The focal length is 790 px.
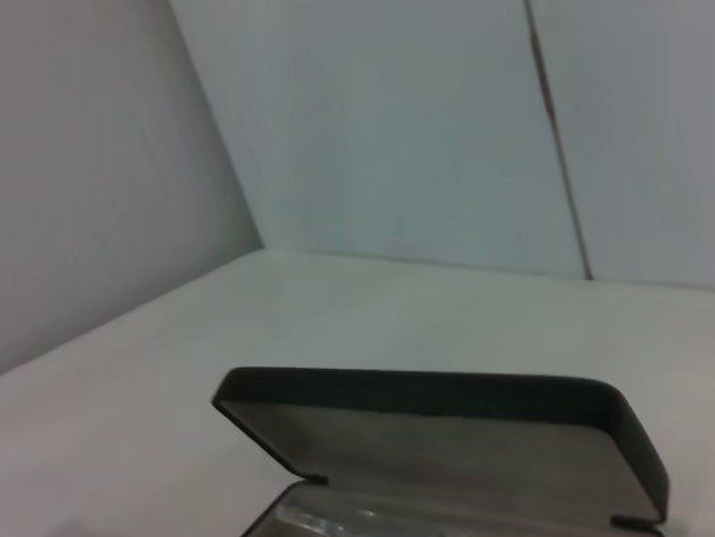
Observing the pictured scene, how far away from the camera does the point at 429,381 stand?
10.07 inches

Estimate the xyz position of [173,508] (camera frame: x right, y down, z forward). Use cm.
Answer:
(-8.6, 11.3, 37.9)

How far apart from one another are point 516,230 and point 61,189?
1.344 feet

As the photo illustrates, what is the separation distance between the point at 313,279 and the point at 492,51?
0.275 m

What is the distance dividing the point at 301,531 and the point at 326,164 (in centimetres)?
38.1

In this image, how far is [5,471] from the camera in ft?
1.581

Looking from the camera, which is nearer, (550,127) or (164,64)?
(550,127)

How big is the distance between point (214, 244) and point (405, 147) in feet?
0.975

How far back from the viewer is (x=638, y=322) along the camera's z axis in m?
0.422

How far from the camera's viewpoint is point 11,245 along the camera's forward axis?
2.249ft

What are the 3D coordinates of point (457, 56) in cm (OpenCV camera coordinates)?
(6.2, -13.2, 48.9)

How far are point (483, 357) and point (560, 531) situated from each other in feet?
0.537

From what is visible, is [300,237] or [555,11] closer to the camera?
[555,11]

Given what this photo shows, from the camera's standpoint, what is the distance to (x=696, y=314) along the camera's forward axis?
0.411 metres

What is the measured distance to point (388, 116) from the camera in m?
0.563

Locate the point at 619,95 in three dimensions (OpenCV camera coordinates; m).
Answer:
(0.139, -0.092, 0.415)

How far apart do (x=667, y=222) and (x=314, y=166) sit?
1.042ft

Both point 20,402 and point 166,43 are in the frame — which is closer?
point 20,402

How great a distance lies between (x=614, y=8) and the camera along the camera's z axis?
395 millimetres

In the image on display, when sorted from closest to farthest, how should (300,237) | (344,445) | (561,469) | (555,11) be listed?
(561,469) → (344,445) → (555,11) → (300,237)

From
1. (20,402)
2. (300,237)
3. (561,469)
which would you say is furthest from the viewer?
(300,237)

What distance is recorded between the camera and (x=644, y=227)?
0.443 metres

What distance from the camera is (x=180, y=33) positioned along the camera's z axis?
2.439 feet
